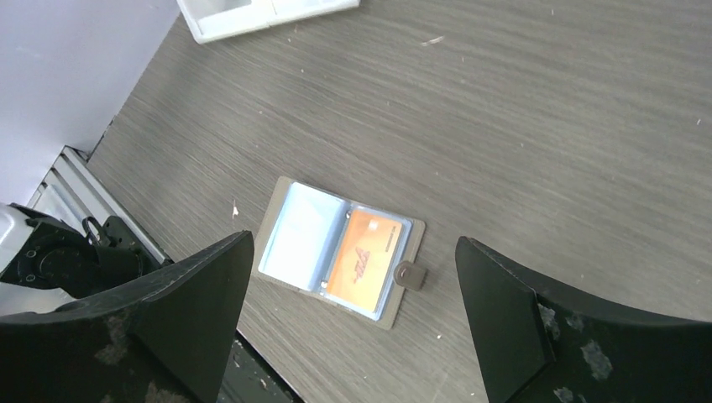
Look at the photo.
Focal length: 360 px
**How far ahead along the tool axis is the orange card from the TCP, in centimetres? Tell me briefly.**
About 9.8 cm.

